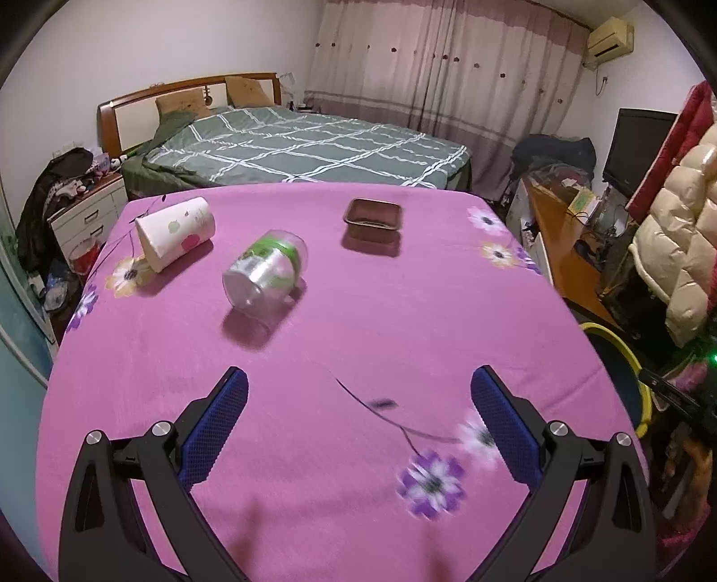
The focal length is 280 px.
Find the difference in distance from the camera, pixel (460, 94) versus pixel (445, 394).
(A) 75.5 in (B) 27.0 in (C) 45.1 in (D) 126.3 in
A
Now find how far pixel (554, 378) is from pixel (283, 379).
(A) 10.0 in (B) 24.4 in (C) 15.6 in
A
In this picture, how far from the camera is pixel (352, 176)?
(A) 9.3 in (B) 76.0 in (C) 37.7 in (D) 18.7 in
C
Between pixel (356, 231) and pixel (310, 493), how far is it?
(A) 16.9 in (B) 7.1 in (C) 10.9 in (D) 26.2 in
C
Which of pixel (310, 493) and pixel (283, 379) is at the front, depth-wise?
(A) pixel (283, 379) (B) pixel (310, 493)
B
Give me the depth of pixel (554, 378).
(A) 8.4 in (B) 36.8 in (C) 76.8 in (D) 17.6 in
A
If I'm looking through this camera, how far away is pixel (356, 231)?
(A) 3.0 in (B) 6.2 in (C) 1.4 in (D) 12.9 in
D
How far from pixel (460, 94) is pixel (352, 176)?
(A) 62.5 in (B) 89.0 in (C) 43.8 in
B
